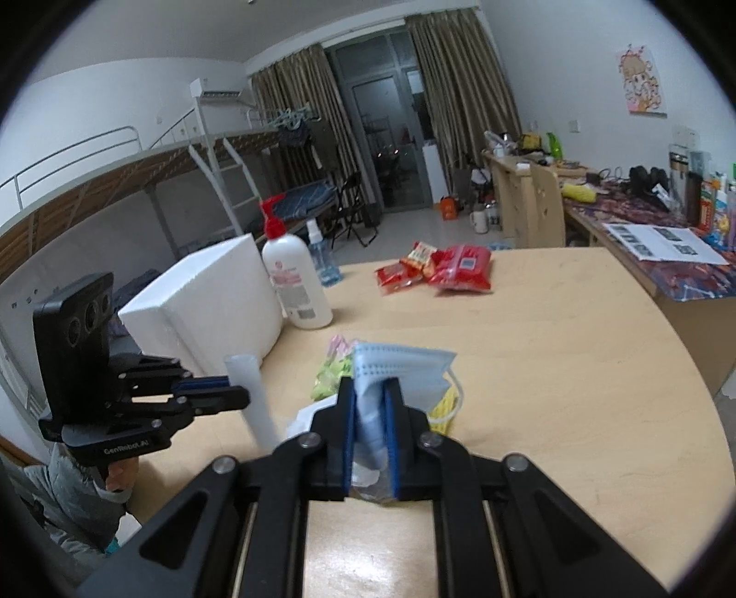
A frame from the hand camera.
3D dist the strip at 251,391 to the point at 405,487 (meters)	0.14
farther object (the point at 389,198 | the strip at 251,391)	point at 389,198
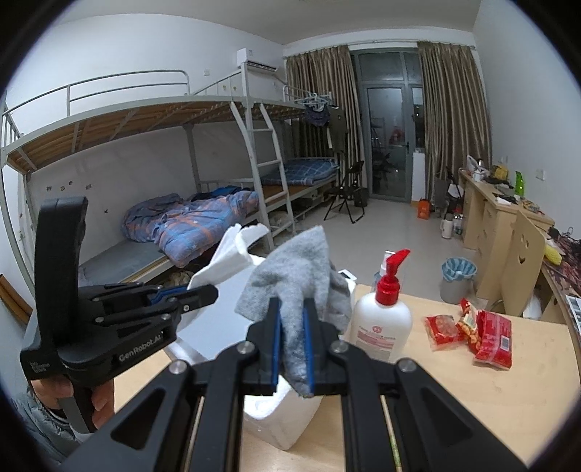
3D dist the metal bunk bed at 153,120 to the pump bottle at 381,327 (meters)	2.11
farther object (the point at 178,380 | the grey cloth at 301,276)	grey cloth at 301,276
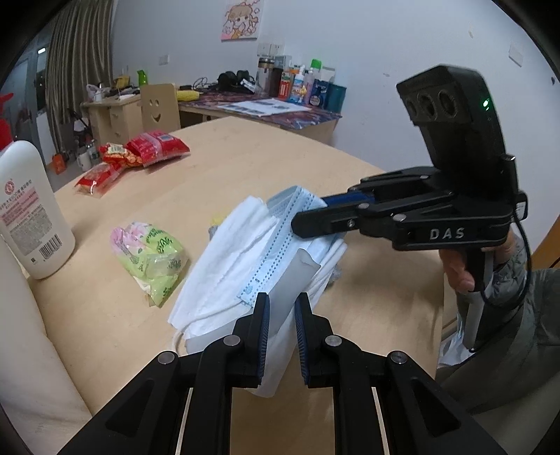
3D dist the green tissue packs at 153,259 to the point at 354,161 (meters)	0.42
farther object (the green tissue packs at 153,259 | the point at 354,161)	point at 354,161
